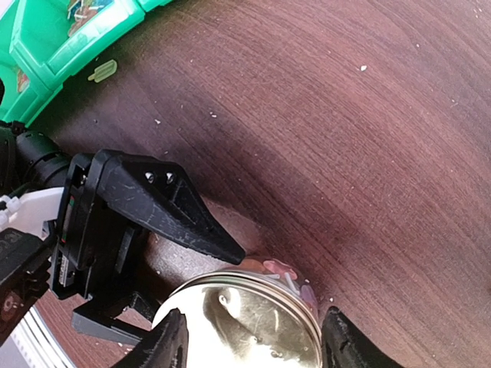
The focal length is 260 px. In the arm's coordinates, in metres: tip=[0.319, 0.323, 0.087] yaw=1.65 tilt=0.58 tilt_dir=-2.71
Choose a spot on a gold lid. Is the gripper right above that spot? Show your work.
Gold lid: pixel (244, 322)
Where the gripper would land: (256, 316)
Gap right in the picture ≈ -0.005 m
Gap up in the picture ≈ -0.003 m
Picture right, in the arm's axes = (cos(yaw), sin(yaw)) = (cos(1.65), sin(1.65)) = (-0.079, 0.997)
Picture up, in the arm's axes = (-sin(yaw), cos(yaw)) = (-0.997, -0.079)
Move = gap right · picture right + gap up · picture up = -0.005 · (-0.079, 0.997) + (-0.003) · (-0.997, -0.079) = (0.003, -0.005) m
New position = tip + move = (0.319, 0.323) + (0.003, -0.005) = (0.322, 0.318) m
Distance to move = √(0.003² + (-0.005)²) = 0.006 m
Lined up (within 0.02 m)? 0.006 < 0.02, so yes
